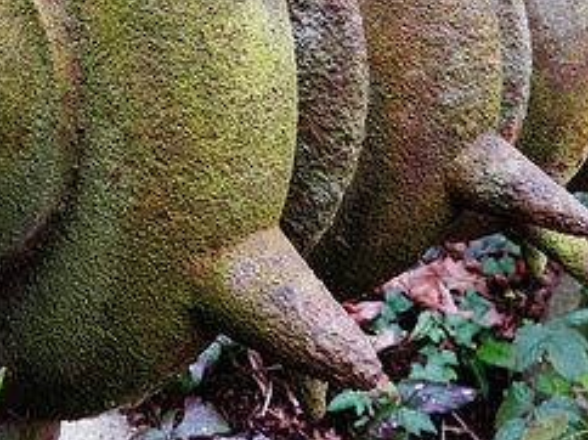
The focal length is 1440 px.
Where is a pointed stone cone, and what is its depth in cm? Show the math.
Position in the image: (285, 312)
Endpoints: (215, 258), (380, 382)
Size in pixels = sqrt((380 - 215)^2 + (382 - 258)^2) = 206 px
Physical size ≈ 5.3 cm
Depth = focal length * physical size / size in pixels = 1440 * 5.3 / 206 = 37.0 cm
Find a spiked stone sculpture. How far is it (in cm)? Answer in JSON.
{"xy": [125, 93], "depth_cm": 37.4}
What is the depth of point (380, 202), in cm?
53.0
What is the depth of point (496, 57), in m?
0.52
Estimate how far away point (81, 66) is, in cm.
37.9
